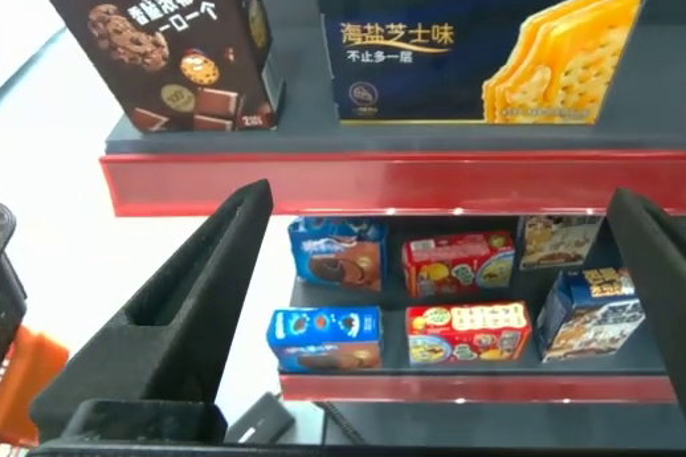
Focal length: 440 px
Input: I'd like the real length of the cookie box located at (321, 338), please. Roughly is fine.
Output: My estimate is 130 mm.
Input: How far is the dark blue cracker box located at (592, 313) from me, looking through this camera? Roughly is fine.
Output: I'd estimate 461 mm.
